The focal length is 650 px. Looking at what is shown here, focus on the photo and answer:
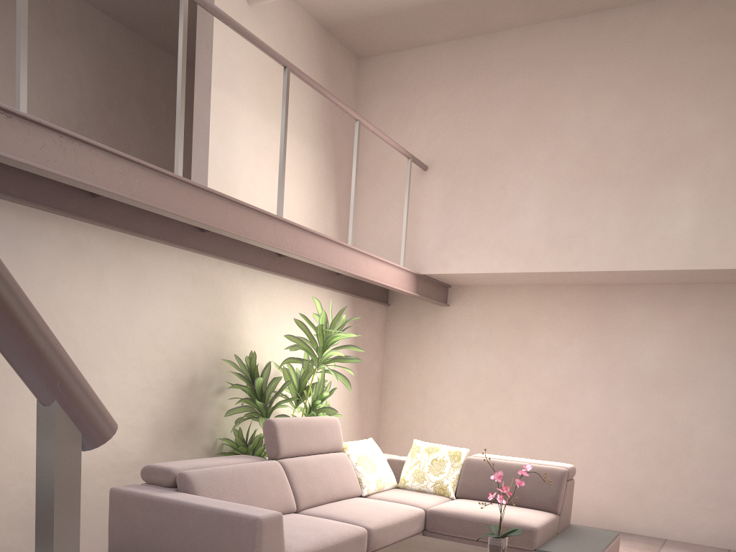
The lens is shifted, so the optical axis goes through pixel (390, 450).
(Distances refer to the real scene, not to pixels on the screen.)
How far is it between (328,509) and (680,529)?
3384 mm

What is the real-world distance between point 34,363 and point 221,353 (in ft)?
14.5

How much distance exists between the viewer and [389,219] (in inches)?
243

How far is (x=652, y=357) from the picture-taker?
5.78 metres

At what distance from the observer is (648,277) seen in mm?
5407

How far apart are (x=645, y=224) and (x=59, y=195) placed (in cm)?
414

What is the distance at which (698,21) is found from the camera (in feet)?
15.9

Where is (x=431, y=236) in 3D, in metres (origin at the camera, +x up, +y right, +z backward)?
(1.96, 0.38, -5.98)

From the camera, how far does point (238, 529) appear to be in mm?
2964

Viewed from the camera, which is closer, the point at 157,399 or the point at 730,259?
the point at 157,399

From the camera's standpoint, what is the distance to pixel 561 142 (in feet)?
17.6

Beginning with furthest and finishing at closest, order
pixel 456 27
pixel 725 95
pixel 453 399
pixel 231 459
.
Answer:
1. pixel 453 399
2. pixel 456 27
3. pixel 725 95
4. pixel 231 459

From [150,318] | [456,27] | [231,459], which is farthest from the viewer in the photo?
[456,27]

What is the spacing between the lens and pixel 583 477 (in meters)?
6.13

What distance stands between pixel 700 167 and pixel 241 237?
348 centimetres

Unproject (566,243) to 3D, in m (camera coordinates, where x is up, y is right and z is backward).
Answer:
(1.72, 1.47, -5.41)

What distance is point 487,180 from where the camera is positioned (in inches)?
224

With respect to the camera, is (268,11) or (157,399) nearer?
(157,399)

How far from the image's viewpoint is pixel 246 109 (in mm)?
4982

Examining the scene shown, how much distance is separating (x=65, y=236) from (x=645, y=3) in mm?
4603

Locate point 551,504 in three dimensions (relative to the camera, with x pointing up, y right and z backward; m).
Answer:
(-0.38, 1.15, -4.62)

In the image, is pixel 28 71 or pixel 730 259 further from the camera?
pixel 28 71

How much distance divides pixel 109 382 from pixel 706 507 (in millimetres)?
4848
